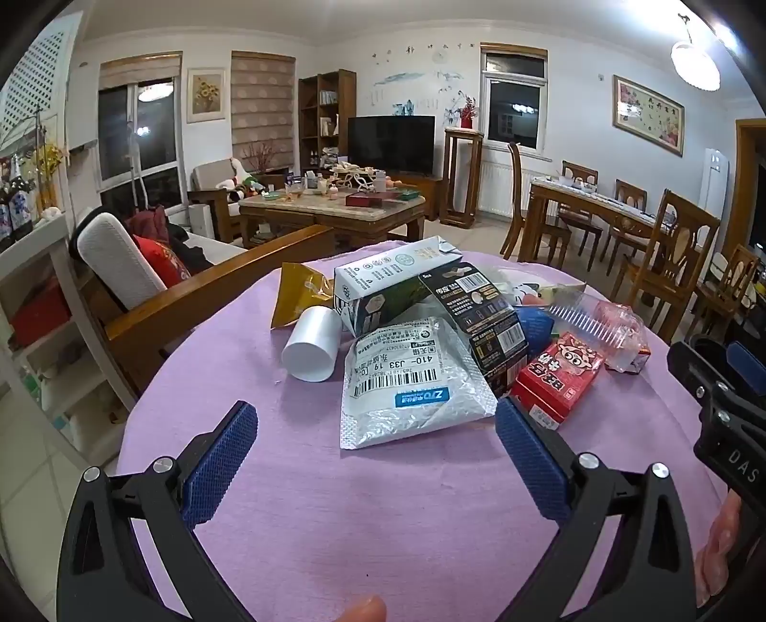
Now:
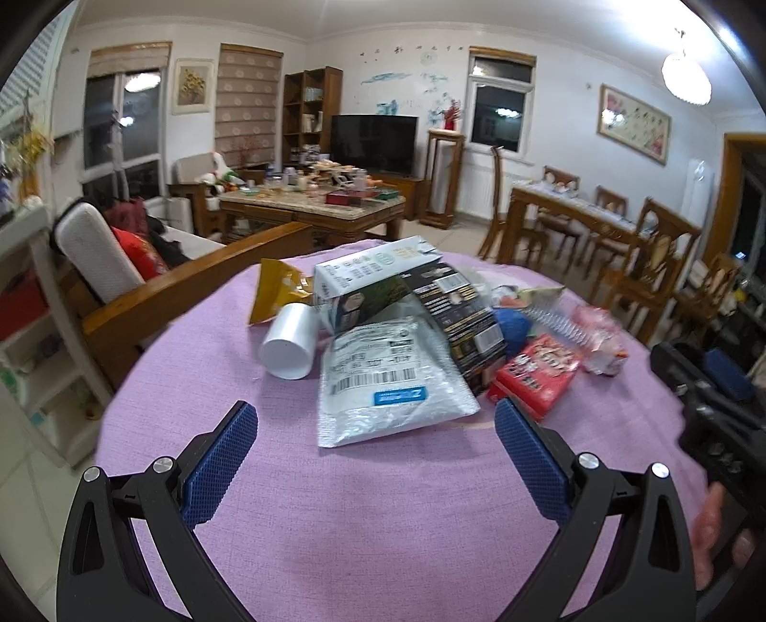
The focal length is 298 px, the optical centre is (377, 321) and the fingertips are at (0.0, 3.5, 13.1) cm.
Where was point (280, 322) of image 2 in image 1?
[302, 325]
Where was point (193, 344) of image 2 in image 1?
[214, 348]
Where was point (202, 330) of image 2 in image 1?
[224, 334]
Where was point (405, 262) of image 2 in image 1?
[425, 262]
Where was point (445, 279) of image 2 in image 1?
[466, 279]
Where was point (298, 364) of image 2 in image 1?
[320, 367]
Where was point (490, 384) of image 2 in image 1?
[513, 384]
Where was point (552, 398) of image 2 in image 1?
[575, 397]
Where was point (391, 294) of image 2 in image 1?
[413, 295]
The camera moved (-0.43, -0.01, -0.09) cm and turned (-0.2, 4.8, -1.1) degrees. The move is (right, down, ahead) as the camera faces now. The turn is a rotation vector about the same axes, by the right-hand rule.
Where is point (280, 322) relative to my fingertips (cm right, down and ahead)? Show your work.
In image 1: (302, 325)
Lens distortion: small
Corrected for the turn = (302, 325) rotated by (0.2, -4.8, 1.1) degrees = (275, 322)
Disparity in x = 275 − 280 = -5 px, too small to triangulate
Depth ≈ 21.7 cm
Right of the camera ≈ -7.4 cm
Down from the camera ≈ 0.1 cm
From the fingertips = (right, down, depth) − fingertips = (-7.4, 0.1, 21.7) − (0.0, 3.5, 13.1) = (-7.4, -3.4, 8.6) cm
Is that point where the fingertips would close? no
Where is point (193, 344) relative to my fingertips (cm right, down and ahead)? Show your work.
In image 1: (214, 348)
Lens distortion: too large to triangulate
Depth ≈ 23.2 cm
Right of the camera ≈ -16.7 cm
Down from the camera ≈ 2.1 cm
From the fingertips = (right, down, depth) − fingertips = (-16.7, 2.1, 23.2) − (0.0, 3.5, 13.1) = (-16.7, -1.4, 10.1) cm
Is that point where the fingertips would close? no
